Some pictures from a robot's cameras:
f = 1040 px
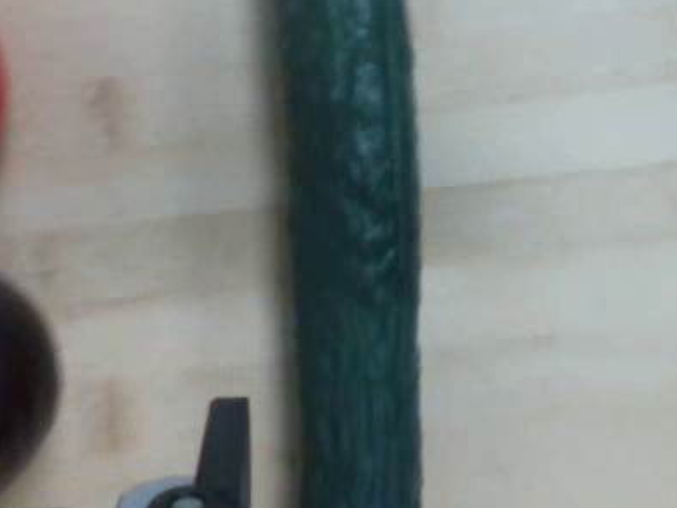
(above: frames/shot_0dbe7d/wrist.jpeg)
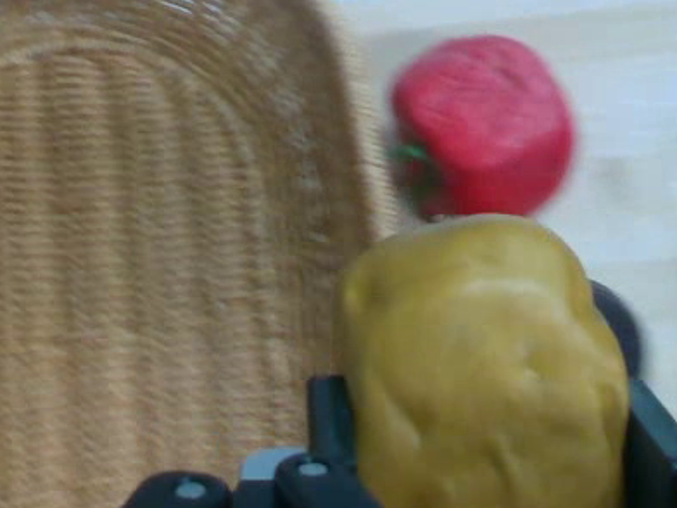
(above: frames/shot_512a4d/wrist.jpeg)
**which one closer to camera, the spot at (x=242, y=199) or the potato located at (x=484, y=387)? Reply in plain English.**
Looks like the potato located at (x=484, y=387).

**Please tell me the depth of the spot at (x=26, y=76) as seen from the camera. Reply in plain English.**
The depth is 464 mm.

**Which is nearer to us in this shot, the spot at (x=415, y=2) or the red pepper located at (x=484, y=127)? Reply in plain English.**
Closer: the red pepper located at (x=484, y=127)

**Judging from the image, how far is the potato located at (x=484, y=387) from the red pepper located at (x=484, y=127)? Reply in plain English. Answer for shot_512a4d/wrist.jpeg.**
The distance is about 250 mm.

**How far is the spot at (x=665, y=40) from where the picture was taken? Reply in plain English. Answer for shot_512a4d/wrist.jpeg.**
I'd say 477 mm.

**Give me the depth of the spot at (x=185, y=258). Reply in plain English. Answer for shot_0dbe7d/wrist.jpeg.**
It's 324 mm away.

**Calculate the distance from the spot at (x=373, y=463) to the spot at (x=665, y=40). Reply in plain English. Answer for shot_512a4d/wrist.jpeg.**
~370 mm

